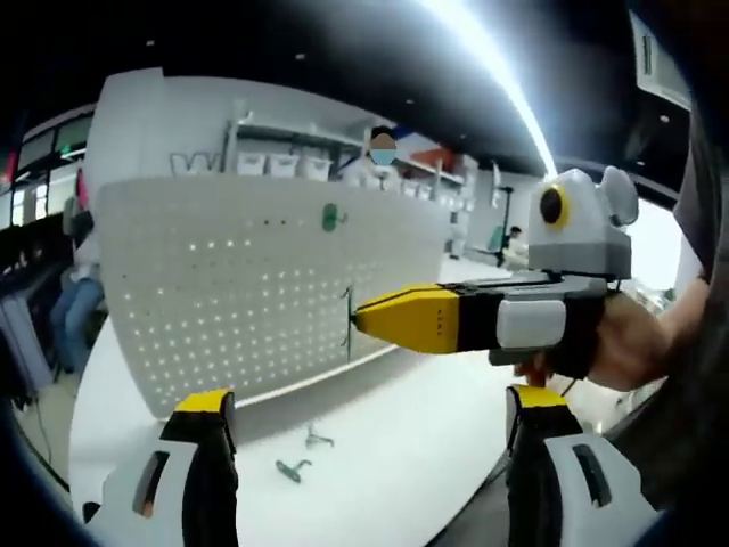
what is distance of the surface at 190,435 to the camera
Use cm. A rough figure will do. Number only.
5
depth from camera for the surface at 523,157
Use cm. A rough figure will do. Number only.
367
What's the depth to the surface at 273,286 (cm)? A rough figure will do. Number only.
34
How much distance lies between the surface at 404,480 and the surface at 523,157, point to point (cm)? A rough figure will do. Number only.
533
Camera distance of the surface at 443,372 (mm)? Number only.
513
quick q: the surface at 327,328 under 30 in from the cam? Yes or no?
Yes.
